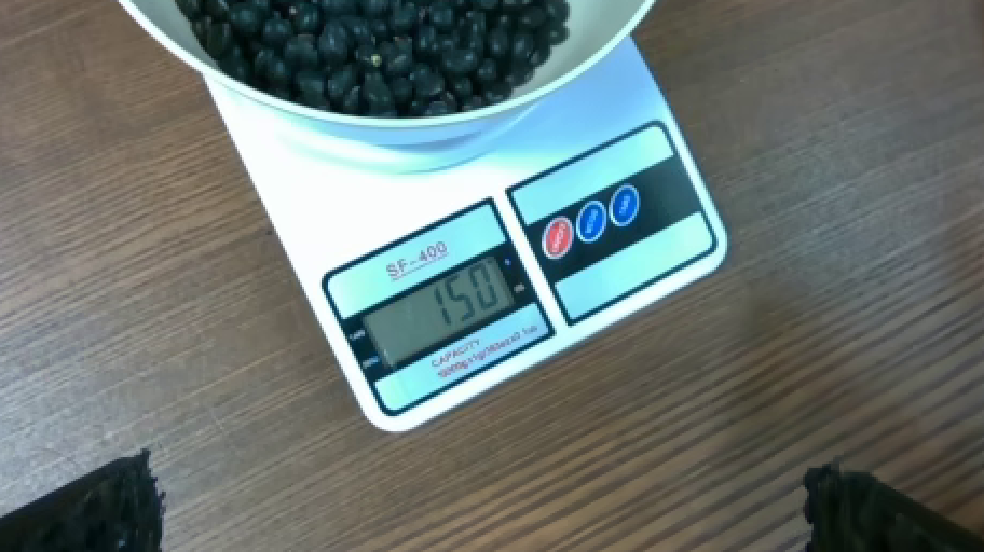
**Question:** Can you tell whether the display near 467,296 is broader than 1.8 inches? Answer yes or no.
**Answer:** No.

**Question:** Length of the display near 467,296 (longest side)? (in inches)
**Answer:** 2.0 inches.

